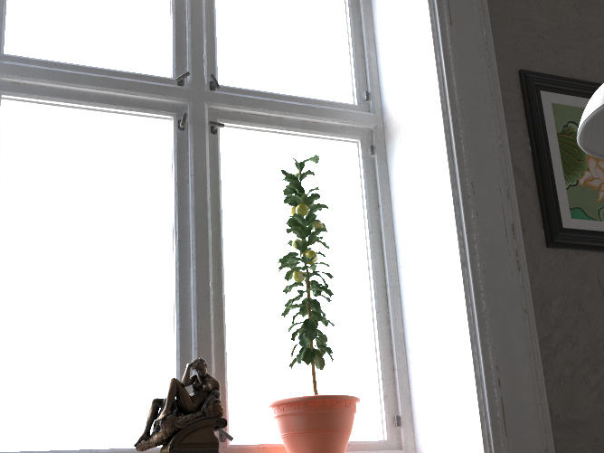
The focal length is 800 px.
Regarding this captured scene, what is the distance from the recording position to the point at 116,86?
2.51 metres

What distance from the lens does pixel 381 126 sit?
2.85 m

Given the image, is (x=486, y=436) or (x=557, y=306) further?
(x=557, y=306)

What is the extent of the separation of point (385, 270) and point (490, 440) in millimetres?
720

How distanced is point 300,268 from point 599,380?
0.95 m

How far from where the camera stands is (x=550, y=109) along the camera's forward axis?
8.71ft

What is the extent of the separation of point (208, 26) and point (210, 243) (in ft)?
2.58

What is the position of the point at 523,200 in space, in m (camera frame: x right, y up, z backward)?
(0.69, 0.08, -2.49)

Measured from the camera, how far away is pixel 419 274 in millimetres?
2530

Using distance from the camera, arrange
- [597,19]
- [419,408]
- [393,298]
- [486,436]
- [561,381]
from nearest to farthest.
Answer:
1. [486,436]
2. [561,381]
3. [419,408]
4. [393,298]
5. [597,19]

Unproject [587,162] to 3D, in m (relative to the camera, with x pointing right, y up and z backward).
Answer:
(0.94, 0.21, -2.64)

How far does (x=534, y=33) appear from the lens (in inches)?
109

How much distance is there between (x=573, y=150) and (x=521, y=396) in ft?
2.89

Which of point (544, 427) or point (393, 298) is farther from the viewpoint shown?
point (393, 298)

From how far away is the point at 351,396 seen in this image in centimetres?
221

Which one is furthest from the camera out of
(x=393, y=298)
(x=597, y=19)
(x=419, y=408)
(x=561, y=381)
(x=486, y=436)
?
(x=597, y=19)

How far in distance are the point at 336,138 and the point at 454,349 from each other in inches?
35.0

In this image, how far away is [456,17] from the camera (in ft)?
8.55

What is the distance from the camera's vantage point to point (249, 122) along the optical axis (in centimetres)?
268

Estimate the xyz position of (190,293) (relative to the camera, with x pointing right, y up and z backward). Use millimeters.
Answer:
(-335, -202, -2400)

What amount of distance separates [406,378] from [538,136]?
0.88m

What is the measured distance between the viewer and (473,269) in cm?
230

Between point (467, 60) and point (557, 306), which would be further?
point (467, 60)
